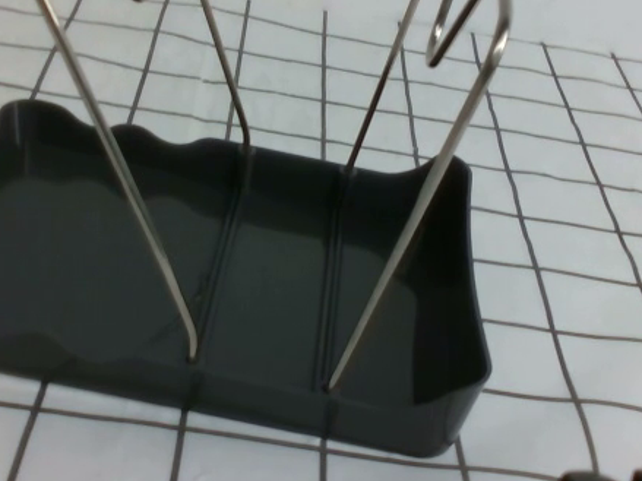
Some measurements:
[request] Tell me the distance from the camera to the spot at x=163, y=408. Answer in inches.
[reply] Approximately 12 inches.
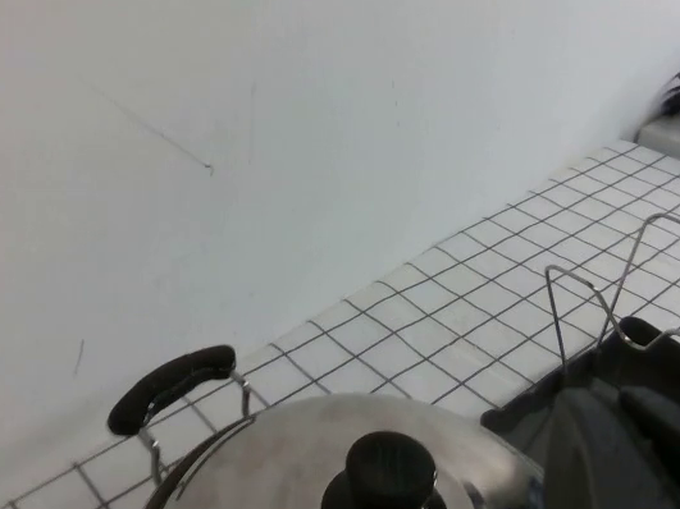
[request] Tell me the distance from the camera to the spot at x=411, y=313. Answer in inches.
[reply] Approximately 29 inches.
